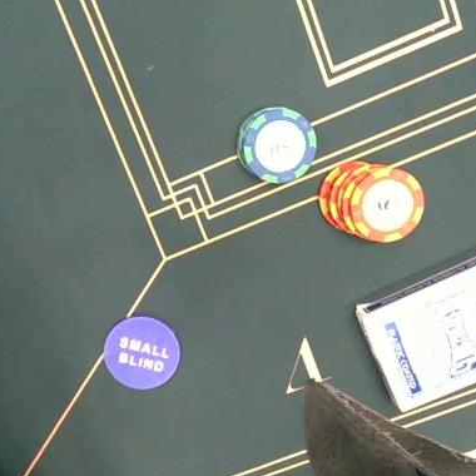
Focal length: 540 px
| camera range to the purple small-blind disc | 0.336 meters. |
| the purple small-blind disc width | 0.047 meters. |
